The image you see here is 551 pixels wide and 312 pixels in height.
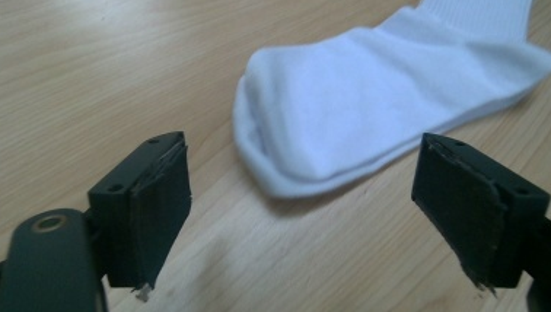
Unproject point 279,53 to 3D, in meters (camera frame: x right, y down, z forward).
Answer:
(0.002, -0.057, 0.177)

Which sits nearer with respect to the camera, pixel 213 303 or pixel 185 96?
pixel 213 303

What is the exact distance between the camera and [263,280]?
13.2 centimetres

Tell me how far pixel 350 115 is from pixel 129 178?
0.392 feet

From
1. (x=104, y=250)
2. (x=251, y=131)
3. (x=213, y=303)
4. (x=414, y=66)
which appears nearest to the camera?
(x=104, y=250)

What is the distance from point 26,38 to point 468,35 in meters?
0.280

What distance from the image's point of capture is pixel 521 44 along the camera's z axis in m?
0.188

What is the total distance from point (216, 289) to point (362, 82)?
13.0 centimetres

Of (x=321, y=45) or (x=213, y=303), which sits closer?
(x=213, y=303)

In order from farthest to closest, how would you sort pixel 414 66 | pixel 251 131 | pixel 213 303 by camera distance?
1. pixel 414 66
2. pixel 251 131
3. pixel 213 303

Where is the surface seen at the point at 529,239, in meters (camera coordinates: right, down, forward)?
(0.056, 0.019, 0.068)

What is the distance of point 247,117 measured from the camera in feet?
0.548

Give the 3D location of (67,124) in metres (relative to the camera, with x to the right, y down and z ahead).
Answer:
(-0.108, -0.016, 0.166)

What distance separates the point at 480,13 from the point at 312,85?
5.98 inches

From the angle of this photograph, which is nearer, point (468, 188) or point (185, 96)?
point (468, 188)

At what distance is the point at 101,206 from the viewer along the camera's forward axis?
0.228ft

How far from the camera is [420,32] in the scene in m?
0.204

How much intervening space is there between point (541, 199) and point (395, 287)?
8.2 cm

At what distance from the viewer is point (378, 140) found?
160 mm

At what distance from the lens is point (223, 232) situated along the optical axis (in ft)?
0.463

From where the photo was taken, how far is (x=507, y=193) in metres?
0.068

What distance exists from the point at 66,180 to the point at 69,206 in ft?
0.046

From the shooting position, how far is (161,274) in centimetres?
13.1
